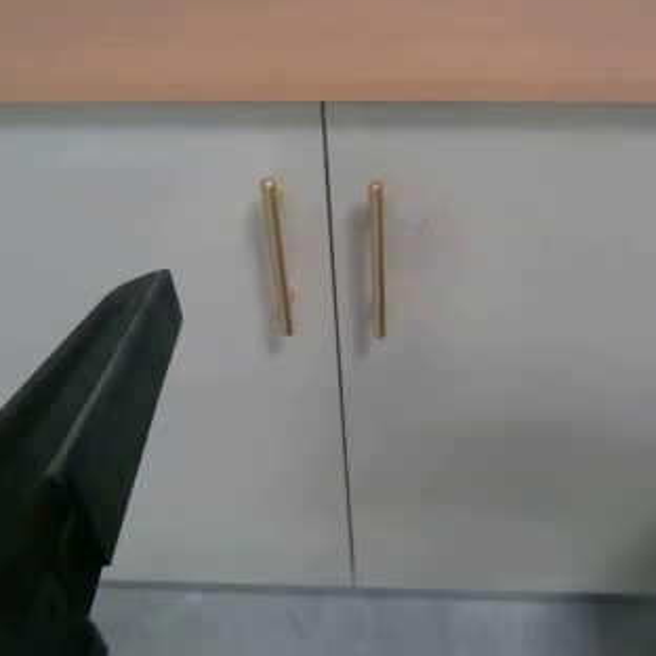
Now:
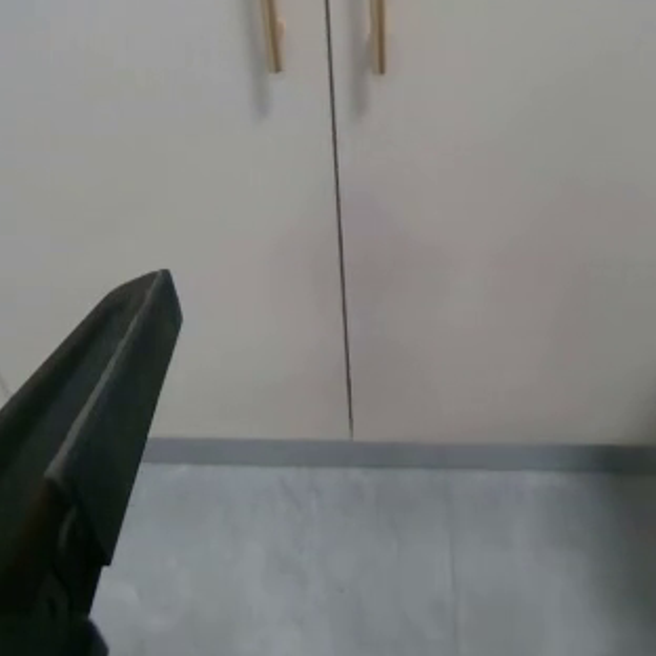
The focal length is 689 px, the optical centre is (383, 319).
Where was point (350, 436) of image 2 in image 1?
[351, 582]
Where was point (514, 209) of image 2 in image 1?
[502, 419]
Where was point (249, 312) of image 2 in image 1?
[260, 490]
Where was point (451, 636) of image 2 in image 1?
out of view
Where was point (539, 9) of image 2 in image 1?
[524, 280]
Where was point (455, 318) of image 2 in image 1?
[448, 496]
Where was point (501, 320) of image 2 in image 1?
[491, 498]
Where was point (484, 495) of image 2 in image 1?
[476, 625]
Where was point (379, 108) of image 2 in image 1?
[380, 347]
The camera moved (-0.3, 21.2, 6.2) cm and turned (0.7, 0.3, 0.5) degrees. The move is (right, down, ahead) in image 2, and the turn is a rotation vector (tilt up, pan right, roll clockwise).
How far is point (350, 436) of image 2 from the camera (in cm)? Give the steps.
Same point in image 1: (351, 582)
Lens distortion: small
With the camera's turn undone = (351, 582) rotated by (-0.7, -0.3, -0.5) degrees = (350, 592)
Shift in y = 592 − 436 = 156 px
Pixels from centre = 592 − 319 = 273 px
Depth = (focal length × move down − pixels from centre × move ahead) ÷ shift = (689 × 21.2 − 273 × 6.2) ÷ 156 = (14606.8 − 1692.6) ÷ 156 = 12914.2 ÷ 156 = 82.8 cm
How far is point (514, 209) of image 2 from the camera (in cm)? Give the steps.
Same point in image 1: (502, 419)
Lens distortion: small
With the camera's turn undone = (502, 419) rotated by (-0.7, -0.3, -0.5) degrees = (499, 426)
Shift in y = 426 − 209 = 217 px
Pixels from centre = 426 − 319 = 107 px
Depth = (focal length × move down − pixels from centre × move ahead) ÷ shift = (689 × 21.2 − 107 × 6.2) ÷ 217 = (14606.8 − 663.4) ÷ 217 = 13943.4 ÷ 217 = 64.3 cm
